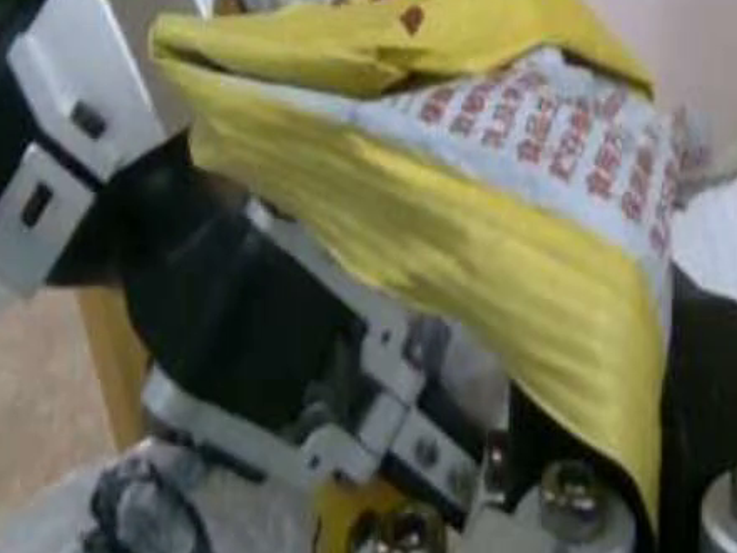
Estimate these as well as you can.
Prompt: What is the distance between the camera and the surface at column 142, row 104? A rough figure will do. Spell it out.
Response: Six inches

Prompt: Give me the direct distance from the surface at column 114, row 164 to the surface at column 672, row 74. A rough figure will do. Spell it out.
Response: Thirty-one inches

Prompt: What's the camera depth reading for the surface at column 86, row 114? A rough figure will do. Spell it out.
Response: Six inches

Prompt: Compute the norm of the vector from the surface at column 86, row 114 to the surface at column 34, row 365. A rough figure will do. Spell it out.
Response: Twenty-nine inches

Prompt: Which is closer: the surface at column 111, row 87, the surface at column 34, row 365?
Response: The surface at column 111, row 87

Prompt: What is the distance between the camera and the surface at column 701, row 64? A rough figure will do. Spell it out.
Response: Thirty-two inches

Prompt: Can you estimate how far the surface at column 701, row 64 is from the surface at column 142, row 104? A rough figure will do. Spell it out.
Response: Thirty-one inches

